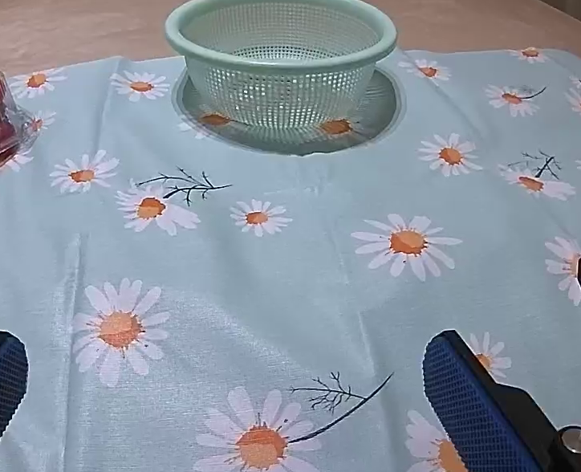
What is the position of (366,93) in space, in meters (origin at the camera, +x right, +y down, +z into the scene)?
(0.076, -0.137, 0.465)

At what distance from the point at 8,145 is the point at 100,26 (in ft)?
1.031

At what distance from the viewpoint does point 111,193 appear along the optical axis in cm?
34.0

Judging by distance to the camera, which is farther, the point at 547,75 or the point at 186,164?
the point at 547,75

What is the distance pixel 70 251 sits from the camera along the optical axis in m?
0.293

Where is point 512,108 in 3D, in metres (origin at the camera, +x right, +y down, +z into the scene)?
(0.226, -0.121, 0.449)

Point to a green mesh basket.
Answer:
(281, 60)

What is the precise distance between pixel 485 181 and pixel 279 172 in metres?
0.164

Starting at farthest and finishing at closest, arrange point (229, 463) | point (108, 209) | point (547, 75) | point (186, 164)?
point (547, 75), point (186, 164), point (108, 209), point (229, 463)

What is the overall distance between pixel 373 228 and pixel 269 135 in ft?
0.441

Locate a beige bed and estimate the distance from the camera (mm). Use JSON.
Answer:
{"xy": [80, 12], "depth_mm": 663}

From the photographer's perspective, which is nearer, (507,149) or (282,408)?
(282,408)

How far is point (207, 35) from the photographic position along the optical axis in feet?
1.534

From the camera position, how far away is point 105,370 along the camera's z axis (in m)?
0.240

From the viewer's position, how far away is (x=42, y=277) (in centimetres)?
27.5

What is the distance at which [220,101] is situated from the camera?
0.402 m

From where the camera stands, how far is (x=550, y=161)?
39.3 cm

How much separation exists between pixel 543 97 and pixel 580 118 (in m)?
0.049

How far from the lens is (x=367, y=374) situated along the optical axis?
25.0cm

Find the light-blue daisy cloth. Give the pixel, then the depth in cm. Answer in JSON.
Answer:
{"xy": [225, 285], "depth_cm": 28.4}
